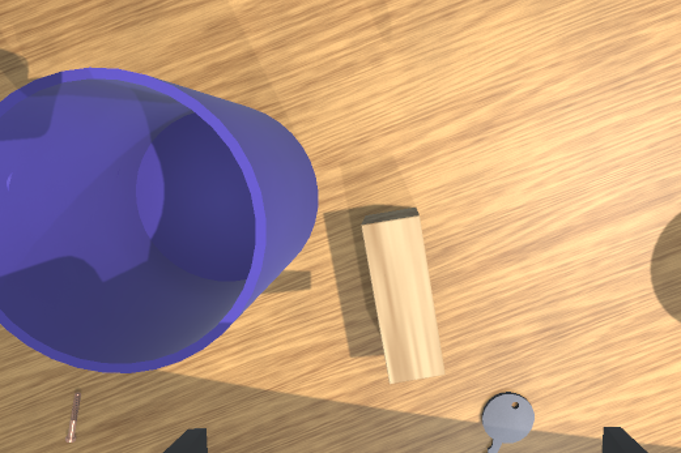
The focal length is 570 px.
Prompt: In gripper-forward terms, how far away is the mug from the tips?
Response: 6.1 in

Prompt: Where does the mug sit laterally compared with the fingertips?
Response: Left: 5.0 in

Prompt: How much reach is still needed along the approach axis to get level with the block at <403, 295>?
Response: 4.8 in

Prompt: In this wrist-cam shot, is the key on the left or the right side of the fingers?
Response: Right

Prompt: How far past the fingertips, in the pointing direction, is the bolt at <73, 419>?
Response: 6.0 in

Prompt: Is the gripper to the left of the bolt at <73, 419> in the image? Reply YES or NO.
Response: NO

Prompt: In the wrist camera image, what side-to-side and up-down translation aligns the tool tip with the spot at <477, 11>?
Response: Right: 1.3 in / up: 5.0 in

